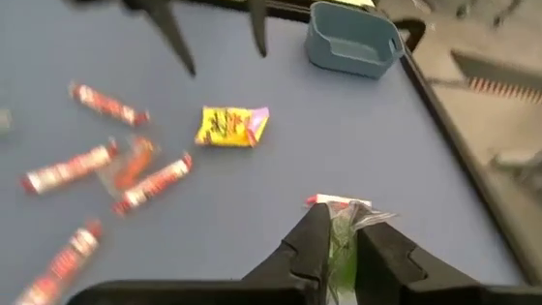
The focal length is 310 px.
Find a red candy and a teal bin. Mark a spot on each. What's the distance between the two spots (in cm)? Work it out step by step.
Red candy: at (104, 105), depth ≈ 33.2 cm
Teal bin: at (353, 43), depth ≈ 56.4 cm
Difference in the image plane ≈ 33.4 cm
Depth difference = 56.4 − 33.2 = 23.2 cm
Total distance = √(difference in the image plane² + depth difference²) = √(33.4² + 23.2²) = 40.7 cm
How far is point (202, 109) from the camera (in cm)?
37.5
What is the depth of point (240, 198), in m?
0.324
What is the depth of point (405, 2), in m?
3.120
